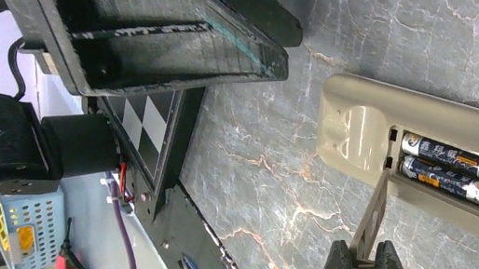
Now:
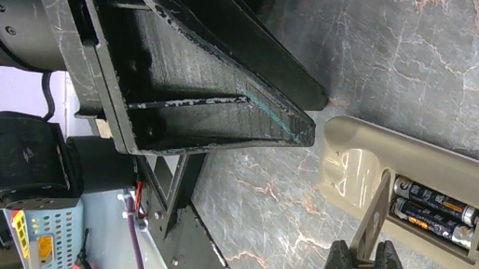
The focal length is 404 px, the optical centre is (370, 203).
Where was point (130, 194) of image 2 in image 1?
[114, 177]
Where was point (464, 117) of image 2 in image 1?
[474, 67]
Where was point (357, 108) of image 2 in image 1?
[356, 66]
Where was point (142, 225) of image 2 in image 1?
[128, 210]
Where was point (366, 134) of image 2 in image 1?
[369, 91]
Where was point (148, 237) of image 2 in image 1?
[136, 222]
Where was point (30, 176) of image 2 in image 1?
[4, 159]
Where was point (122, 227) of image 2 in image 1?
[107, 214]
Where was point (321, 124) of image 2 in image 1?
[318, 86]
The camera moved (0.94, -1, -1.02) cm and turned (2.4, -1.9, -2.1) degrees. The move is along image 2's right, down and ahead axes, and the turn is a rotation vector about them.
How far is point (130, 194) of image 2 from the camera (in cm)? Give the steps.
Match in image 1: (114, 177)
Lens distortion: small
Without the rotation = (114, 177) rotated by (-2.4, 1.9, 2.1) degrees = (134, 185)
Disparity in y = 185 - 194 = -9 px, too small to triangulate
Depth by eye ~ 51.8 cm
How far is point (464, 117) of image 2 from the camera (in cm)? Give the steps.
Match in image 1: (474, 67)
Lens distortion: small
Without the rotation = (474, 67) rotated by (-2.4, 1.9, 2.1) degrees = (492, 89)
Disparity in x = 492 - 464 = 28 px
Pixels from centre = 492 - 370 = 122 px
Depth = (focal length * move right - pixels from centre * move ahead) / disparity = (404 * 0.94 - 122 * (-1.02)) / 28 = (379.76 - (-124.44)) / 28 = 504.2 / 28 = 18.0 cm
